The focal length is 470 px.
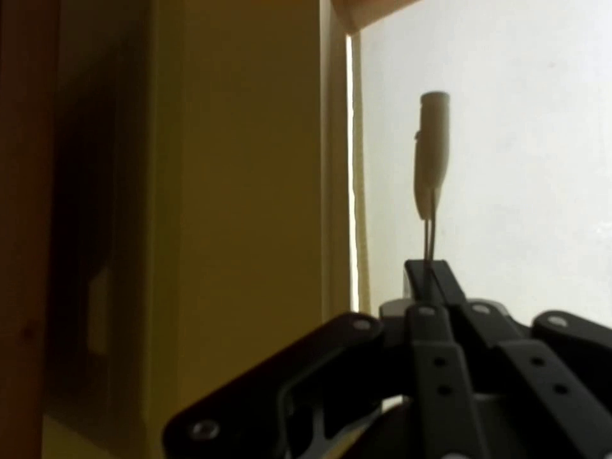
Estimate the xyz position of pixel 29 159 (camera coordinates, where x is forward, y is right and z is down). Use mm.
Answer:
(369, -205, -53)

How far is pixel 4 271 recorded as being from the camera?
13.90 inches

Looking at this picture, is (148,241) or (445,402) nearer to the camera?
(445,402)

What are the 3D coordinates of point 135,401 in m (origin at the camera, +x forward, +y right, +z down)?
(0.424, -0.148, 0.151)

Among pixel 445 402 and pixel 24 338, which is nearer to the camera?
pixel 445 402

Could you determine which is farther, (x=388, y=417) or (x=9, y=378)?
(x=9, y=378)

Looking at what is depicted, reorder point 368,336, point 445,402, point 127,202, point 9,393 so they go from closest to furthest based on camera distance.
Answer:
point 445,402 < point 368,336 < point 9,393 < point 127,202

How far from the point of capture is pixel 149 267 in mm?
419

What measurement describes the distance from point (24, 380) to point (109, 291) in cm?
13.1

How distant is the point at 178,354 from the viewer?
0.347 meters

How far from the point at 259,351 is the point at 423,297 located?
178mm

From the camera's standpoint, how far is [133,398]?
0.426 metres

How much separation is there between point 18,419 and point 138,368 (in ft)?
0.310

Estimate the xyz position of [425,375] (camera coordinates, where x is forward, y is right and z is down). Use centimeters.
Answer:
(9.2, 2.4, 2.9)

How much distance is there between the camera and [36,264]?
36.5 centimetres

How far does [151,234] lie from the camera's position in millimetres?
421

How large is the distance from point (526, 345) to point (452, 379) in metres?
0.023

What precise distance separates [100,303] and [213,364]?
0.722 feet

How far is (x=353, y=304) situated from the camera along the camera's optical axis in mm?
252

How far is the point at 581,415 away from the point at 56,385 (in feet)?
1.981

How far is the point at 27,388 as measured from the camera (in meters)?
0.354

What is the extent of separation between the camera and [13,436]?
1.135ft

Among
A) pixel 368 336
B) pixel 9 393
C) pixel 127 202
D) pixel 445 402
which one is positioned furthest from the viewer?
pixel 127 202
